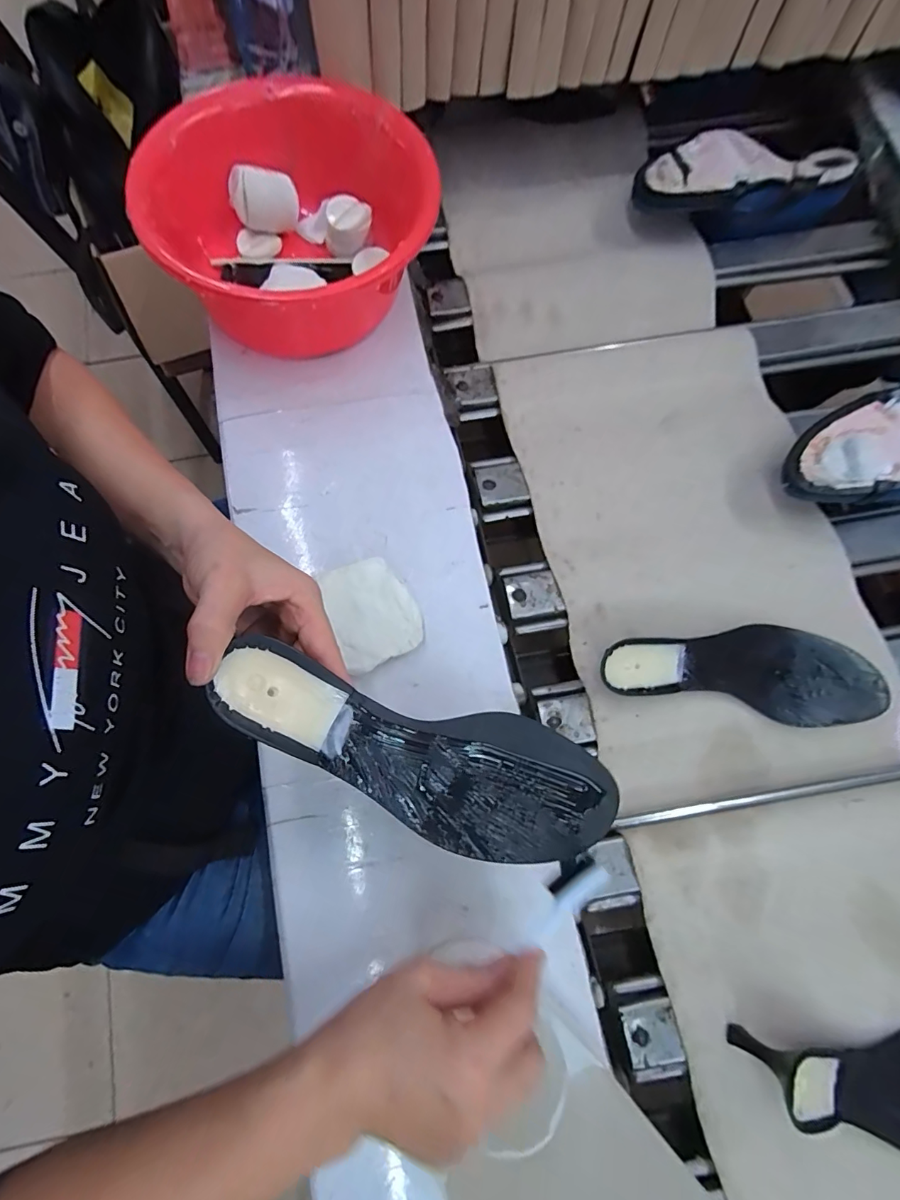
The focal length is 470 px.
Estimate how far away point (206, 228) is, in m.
0.425
